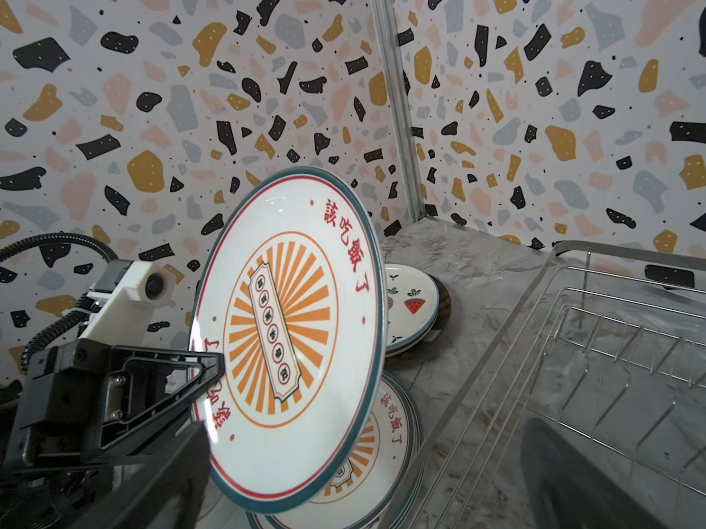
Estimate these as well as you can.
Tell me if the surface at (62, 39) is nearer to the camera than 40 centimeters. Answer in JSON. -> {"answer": false}
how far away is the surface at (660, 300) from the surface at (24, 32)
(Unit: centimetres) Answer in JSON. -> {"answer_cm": 95.5}
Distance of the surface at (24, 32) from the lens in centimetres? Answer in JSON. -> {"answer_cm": 45.5}
